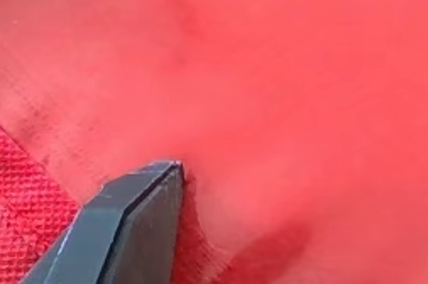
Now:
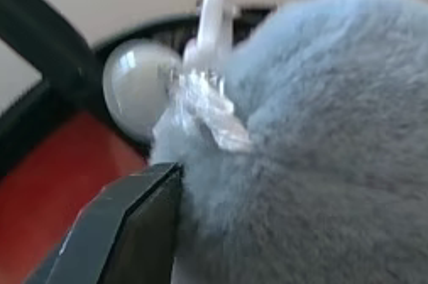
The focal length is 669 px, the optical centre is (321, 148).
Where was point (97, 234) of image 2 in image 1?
on the gripper
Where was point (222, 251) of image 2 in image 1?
moved
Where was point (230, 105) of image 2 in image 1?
out of view
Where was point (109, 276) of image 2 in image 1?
on the gripper
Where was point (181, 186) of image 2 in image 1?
on the gripper
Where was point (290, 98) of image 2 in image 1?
out of view
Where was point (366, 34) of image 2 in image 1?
out of view
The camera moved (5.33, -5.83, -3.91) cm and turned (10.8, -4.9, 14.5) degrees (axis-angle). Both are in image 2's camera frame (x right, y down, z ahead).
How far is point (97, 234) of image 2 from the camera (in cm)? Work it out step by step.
Same point in image 1: it moves with the camera, so can't triangulate
Estimated depth ≈ 9.4 cm
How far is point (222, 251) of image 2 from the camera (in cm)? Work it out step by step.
Same point in image 1: it moved, so can't triangulate
Estimated depth ≈ 11.3 cm
